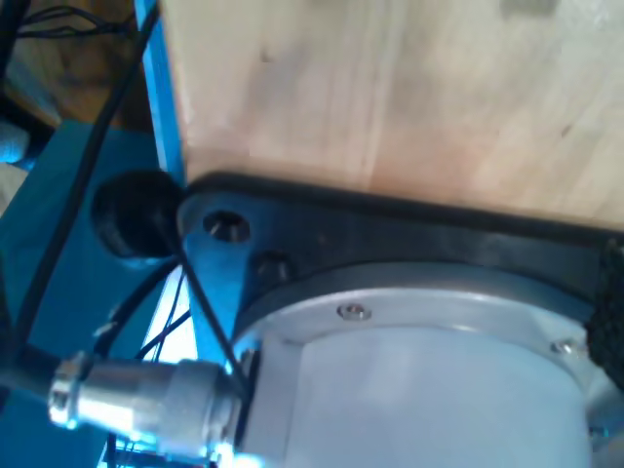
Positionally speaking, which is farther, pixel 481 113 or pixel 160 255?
pixel 160 255

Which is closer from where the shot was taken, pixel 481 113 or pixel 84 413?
pixel 481 113

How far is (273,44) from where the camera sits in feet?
0.350

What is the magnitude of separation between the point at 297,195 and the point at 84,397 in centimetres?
7.8

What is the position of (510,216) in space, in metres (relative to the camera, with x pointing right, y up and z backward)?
(0.044, 0.005, -0.129)

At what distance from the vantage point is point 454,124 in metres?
0.114

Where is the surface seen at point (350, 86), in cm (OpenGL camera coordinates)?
(0.8, 2.8, -11.1)

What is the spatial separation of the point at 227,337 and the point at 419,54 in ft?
0.309

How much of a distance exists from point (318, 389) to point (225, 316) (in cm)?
3.7

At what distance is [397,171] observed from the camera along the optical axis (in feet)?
0.409

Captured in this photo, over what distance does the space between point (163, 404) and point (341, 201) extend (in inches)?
2.85

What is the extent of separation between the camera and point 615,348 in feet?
0.401

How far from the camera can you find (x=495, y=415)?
0.132 metres

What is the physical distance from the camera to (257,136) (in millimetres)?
124

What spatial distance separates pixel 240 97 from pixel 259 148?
13mm

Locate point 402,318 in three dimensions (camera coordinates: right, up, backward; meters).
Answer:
(0.022, -0.020, -0.144)

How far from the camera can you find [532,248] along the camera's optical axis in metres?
0.130

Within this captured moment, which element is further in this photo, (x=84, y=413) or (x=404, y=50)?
(x=84, y=413)

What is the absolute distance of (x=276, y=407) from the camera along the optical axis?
5.86 inches

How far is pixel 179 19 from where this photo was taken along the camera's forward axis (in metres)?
0.106

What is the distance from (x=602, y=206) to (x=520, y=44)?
0.144 feet
